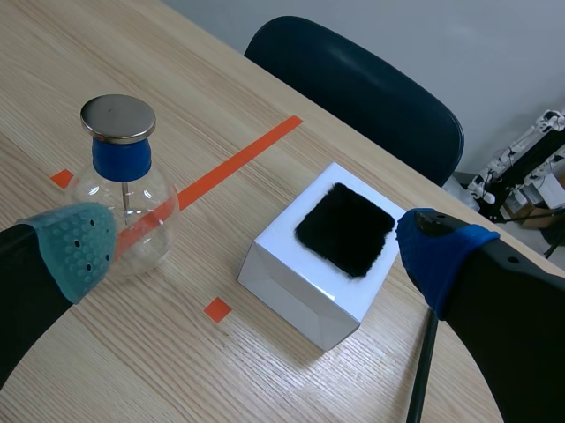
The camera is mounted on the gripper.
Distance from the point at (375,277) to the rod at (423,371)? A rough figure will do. About 12 cm apart.
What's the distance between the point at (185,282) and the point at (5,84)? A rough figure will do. About 34 cm, straight-line.
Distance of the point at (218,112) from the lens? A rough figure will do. It's roughly 50 cm from the lens.
